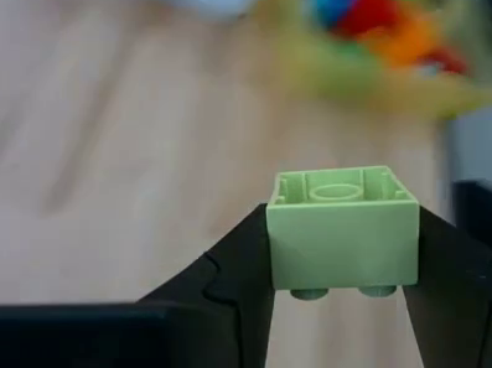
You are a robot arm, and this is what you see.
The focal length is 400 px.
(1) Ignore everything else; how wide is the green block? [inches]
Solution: 1.2 inches
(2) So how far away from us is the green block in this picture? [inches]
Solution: 3.3 inches
